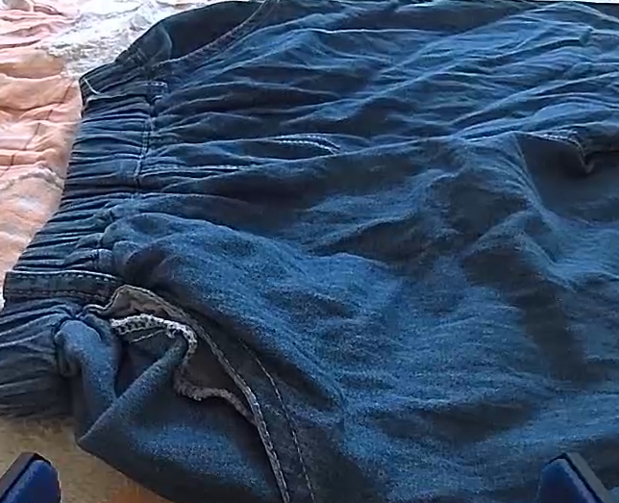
<question>Which one is more in the foreground, point (56, 446) or the elastic waistband at (85, 206)? Reply in plain English.</question>
<answer>point (56, 446)</answer>
<question>From the camera, how far is point (76, 351)? I need it in m. Reply in plain English.</question>
<answer>Its depth is about 0.151 m.</answer>
<question>In three-dimensional space, how far apart are point (56, 446) and the elastic waistband at (85, 206)? I need it in m. Reply in plain English.</question>
<answer>0.097 m or so.</answer>
<question>What's the depth to point (426, 81)? I need it in m. Reply in plain English.</question>
<answer>Looks like 0.307 m.</answer>
